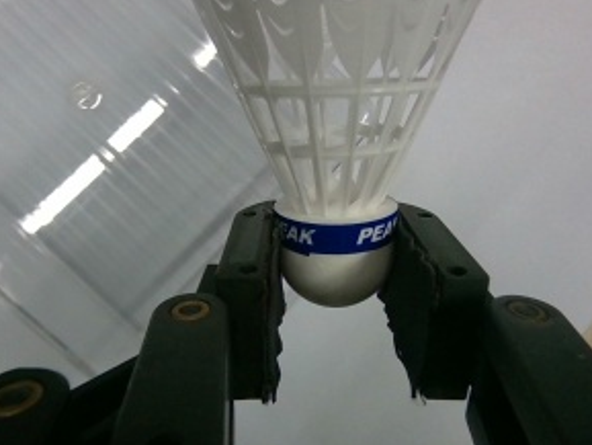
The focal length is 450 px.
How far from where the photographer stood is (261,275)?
76 millimetres

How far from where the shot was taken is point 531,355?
0.060 meters

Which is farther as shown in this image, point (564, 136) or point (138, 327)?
point (564, 136)

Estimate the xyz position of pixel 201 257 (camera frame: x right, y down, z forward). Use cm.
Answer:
(-5.3, 2.0, 25.0)

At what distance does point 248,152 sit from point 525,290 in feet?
0.613

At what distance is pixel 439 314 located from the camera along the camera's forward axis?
0.076 m

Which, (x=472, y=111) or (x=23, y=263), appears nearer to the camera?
(x=23, y=263)

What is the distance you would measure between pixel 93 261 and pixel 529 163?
26.6 cm

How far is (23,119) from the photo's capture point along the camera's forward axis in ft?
0.799

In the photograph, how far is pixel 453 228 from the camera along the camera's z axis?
269mm

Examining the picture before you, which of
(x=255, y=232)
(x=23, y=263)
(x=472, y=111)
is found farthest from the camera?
(x=472, y=111)

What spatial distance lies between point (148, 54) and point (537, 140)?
24.1cm

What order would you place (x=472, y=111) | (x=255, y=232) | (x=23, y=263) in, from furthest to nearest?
1. (x=472, y=111)
2. (x=23, y=263)
3. (x=255, y=232)

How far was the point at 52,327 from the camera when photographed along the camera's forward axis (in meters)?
0.239

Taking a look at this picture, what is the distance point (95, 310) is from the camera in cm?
24.2

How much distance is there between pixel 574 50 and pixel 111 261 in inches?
12.33

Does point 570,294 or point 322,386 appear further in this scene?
point 570,294

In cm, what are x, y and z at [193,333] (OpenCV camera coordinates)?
(-1.5, 1.6, 6.5)

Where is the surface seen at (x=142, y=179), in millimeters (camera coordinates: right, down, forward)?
(-87, -24, 249)

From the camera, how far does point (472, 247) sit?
0.270 metres

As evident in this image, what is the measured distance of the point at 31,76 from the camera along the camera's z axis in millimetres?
246

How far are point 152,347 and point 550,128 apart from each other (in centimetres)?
29.4

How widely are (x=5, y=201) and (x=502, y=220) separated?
0.288 metres
